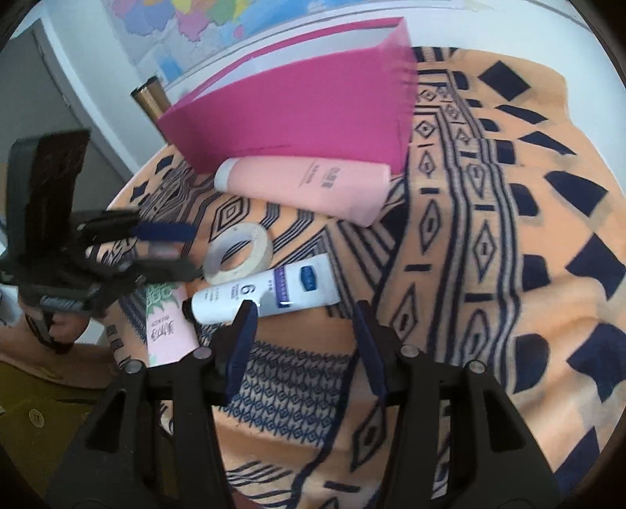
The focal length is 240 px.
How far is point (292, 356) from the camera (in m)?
0.124
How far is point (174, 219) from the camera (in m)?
0.263
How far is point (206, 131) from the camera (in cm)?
22.4
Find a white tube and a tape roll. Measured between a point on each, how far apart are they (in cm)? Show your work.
White tube: at (301, 285), depth ≈ 13.2 cm
Tape roll: at (261, 253), depth ≈ 16.5 cm
Gap across the image ≈ 3.2 cm
Depth gap = 16.5 - 13.2 = 3.3 cm
Total distance = √(gap across the image² + depth gap²) = √(3.2² + 3.3²) = 4.6 cm
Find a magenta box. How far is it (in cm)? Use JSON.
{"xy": [342, 105], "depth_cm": 14.5}
